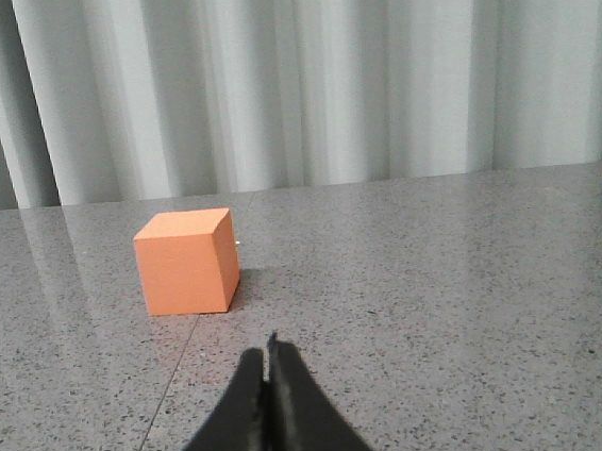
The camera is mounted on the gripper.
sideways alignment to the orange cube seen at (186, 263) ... Left: 5.7 centimetres.
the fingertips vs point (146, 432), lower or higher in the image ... Higher.
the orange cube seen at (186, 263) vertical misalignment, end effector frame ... Down: 7.5 centimetres.
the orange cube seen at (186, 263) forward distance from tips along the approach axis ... 24.6 centimetres.
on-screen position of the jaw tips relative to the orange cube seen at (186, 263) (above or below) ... Below.
